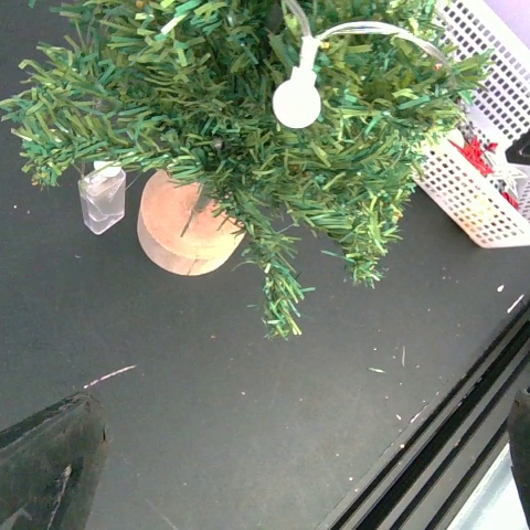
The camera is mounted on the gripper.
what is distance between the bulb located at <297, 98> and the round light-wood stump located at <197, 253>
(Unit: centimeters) Approximately 25.0 cm
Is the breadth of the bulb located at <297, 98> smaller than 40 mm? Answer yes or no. Yes
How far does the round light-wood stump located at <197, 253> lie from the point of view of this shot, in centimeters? Approximately 37.0 cm
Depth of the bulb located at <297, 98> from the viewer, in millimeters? Approximately 141 mm
